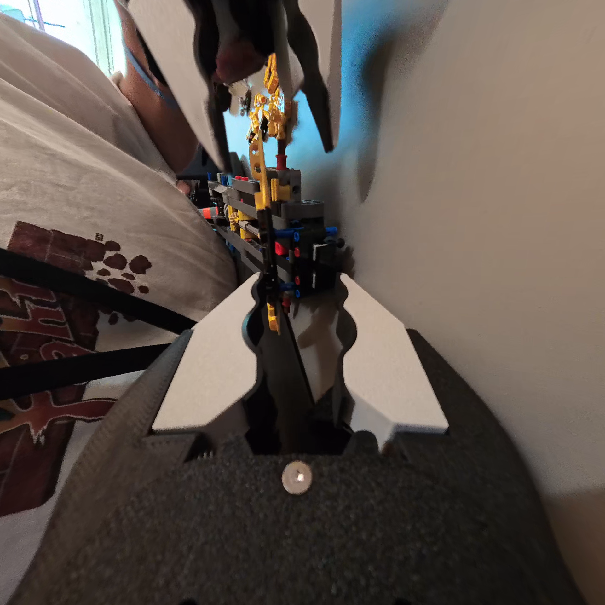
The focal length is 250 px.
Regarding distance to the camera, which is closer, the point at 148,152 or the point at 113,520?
the point at 113,520

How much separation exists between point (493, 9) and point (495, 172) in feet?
0.181

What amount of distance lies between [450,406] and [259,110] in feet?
1.176

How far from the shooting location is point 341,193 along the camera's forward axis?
0.523 feet

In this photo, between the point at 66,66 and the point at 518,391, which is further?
the point at 66,66

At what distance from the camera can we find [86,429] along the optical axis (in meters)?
0.135

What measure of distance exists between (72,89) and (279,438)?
0.381m

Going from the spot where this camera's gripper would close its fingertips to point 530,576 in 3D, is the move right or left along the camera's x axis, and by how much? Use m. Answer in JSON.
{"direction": "right", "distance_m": 0.035}

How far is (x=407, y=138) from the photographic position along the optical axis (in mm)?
115

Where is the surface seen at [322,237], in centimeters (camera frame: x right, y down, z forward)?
(1.1, -3.5, 13.6)

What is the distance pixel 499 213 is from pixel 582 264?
0.026 meters

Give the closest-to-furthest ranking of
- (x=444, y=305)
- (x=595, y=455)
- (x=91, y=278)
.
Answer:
(x=595, y=455), (x=444, y=305), (x=91, y=278)

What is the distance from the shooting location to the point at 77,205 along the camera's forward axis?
0.179m

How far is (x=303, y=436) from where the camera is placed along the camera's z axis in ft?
0.532

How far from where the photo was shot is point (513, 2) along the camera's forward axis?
7.9cm

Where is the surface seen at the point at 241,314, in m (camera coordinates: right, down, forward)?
(-0.024, 0.005, 0.101)

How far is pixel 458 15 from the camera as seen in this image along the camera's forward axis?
9.5 cm

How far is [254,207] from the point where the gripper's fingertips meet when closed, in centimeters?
6.6

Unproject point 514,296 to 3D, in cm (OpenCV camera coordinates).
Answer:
(6.3, -0.2, 7.6)

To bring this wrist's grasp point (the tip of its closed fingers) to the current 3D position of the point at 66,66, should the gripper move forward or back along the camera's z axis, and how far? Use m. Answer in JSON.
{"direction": "forward", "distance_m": 0.103}

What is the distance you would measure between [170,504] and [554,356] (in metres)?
0.096

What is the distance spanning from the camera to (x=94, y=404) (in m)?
0.142

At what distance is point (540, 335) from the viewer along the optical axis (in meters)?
0.070

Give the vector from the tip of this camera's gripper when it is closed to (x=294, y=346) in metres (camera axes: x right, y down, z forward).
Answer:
(-0.006, 0.051, 0.058)

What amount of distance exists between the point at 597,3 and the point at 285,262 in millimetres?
129

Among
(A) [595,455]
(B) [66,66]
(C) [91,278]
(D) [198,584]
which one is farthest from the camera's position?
(B) [66,66]

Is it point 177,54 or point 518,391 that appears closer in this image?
point 518,391
